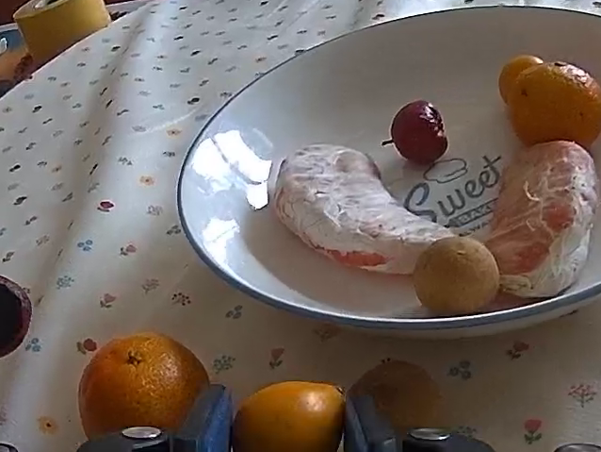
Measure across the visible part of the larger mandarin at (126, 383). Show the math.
True span ≈ 4.0 cm
Edge pixels: (77, 389), (209, 375)
Span in the image = √((209 - 77)² + (389 - 375)²) = 133 px
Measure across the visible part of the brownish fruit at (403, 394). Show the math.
True span ≈ 2.5 cm
Edge pixels: (370, 369), (442, 423)
Span in the image = √((442 - 370)² + (423 - 369)²) = 90 px
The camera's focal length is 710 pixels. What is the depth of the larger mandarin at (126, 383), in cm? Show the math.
Distance = focal length · true span / span in the image = 710 · 4.0 / 133 = 21.4 cm
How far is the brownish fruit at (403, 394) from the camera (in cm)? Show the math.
Distance = focal length · true span / span in the image = 710 · 2.5 / 90 = 19.7 cm
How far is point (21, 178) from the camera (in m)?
0.40
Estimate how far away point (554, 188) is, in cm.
22.1
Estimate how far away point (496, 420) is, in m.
0.19
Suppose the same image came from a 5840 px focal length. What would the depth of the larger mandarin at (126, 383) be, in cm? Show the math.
Distance = focal length · true span / span in the image = 5840 · 4.0 / 133 = 175.6 cm
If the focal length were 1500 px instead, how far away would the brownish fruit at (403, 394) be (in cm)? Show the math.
Distance = focal length · true span / span in the image = 1500 · 2.5 / 90 = 41.7 cm
